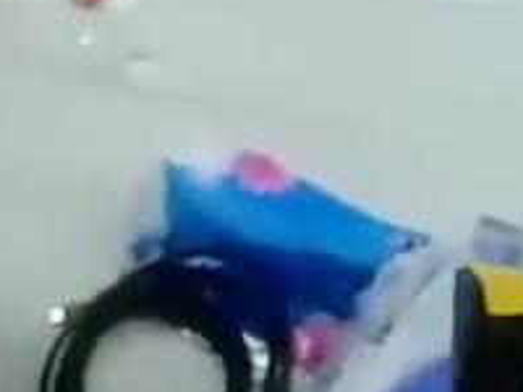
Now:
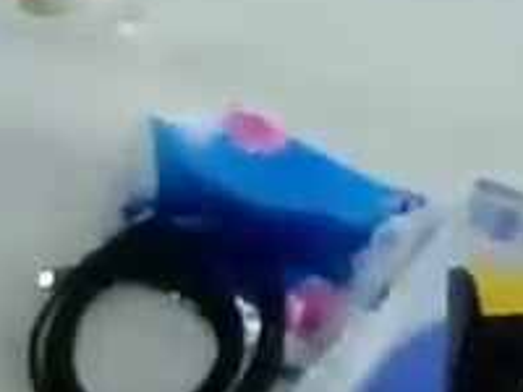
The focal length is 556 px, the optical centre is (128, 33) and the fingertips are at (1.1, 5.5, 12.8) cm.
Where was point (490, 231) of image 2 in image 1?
[495, 261]
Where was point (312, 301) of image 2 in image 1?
[318, 338]
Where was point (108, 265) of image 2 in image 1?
[118, 302]
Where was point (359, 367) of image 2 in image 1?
out of view
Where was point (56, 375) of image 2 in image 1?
out of view
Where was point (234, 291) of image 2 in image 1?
[242, 328]
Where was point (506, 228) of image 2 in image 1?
[510, 260]
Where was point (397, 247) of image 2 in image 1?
[401, 285]
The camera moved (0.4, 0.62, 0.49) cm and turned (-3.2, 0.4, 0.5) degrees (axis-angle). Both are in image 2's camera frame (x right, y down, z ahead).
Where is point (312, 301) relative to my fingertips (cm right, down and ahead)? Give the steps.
Match in image 1: (318, 338)
Lens distortion: too large to triangulate
Depth ≈ 19.8 cm
Right of the camera ≈ 7.5 cm
Down from the camera ≈ 10.9 cm
Offset = (right, down, depth) - fingertips = (7.5, 10.9, 19.8) - (1.1, 5.5, 12.8) = (6.4, 5.4, 7.0) cm
Between the fingers? no
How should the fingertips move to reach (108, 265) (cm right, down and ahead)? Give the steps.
Match in image 1: (118, 302)
Lens distortion: too large to triangulate
Depth ≈ 24.3 cm
Right of the camera ≈ -0.9 cm
Down from the camera ≈ 10.8 cm
Offset = (right, down, depth) - fingertips = (-0.9, 10.8, 24.3) - (1.1, 5.5, 12.8) = (-2.0, 5.3, 11.5) cm
Between the fingers? no
